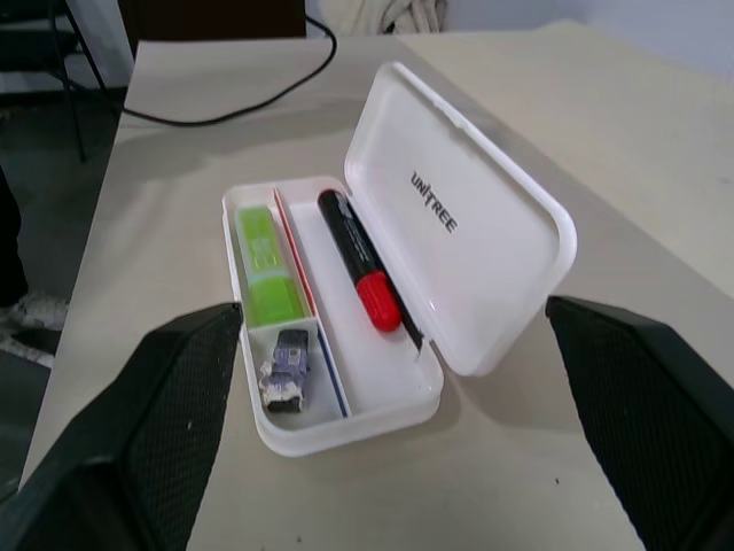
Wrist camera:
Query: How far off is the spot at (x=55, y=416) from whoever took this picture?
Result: 15.3 cm
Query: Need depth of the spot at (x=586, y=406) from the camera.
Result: 8.4 cm
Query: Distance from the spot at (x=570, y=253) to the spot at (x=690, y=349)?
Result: 5.0 cm
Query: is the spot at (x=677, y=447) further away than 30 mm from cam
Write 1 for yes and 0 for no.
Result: 1
